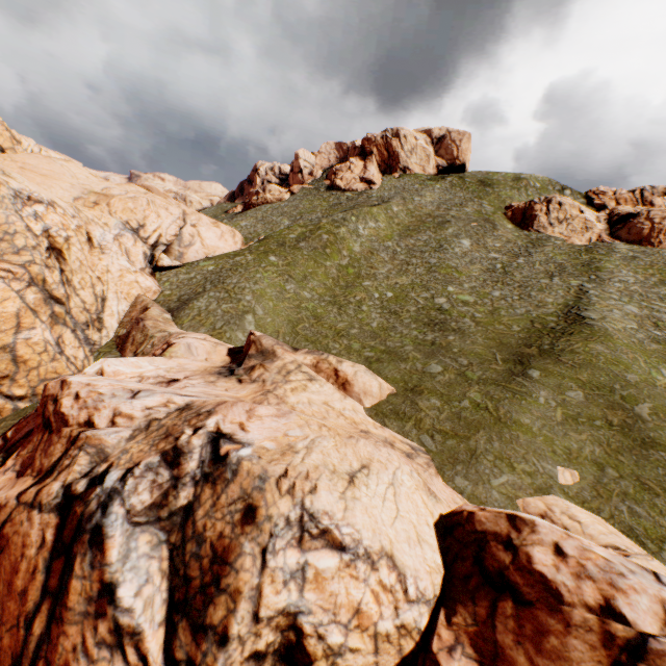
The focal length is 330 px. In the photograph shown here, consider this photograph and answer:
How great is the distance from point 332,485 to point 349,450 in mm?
1774

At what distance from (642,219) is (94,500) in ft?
219

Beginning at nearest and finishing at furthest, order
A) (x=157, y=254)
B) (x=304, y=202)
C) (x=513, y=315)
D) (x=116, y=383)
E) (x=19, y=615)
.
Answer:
(x=19, y=615) → (x=116, y=383) → (x=513, y=315) → (x=157, y=254) → (x=304, y=202)

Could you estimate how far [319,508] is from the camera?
9398 millimetres

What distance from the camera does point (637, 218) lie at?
48.2 m

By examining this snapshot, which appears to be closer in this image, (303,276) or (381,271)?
(303,276)

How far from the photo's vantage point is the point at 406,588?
9.33 meters

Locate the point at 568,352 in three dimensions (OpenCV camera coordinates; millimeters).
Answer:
(17474, 1427, 24688)

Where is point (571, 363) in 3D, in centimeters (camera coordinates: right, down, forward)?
(1688, 217, 2353)

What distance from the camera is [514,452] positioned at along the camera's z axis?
17.3 m

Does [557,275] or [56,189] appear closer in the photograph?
[56,189]

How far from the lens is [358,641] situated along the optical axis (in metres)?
8.45

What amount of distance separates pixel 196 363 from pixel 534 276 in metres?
37.9

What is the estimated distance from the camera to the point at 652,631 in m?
7.32

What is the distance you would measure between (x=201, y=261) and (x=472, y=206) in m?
50.4

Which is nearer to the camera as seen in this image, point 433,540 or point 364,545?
point 364,545

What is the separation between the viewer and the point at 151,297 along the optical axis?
33.7 metres

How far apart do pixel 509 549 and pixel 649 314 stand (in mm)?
31549

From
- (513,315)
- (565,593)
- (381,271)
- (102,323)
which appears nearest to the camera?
(565,593)

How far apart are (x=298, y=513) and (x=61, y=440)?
9.89 m

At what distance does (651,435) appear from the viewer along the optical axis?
1789cm

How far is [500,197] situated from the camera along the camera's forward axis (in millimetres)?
66688

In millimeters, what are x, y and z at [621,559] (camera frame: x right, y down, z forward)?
(7540, 5910, 8695)
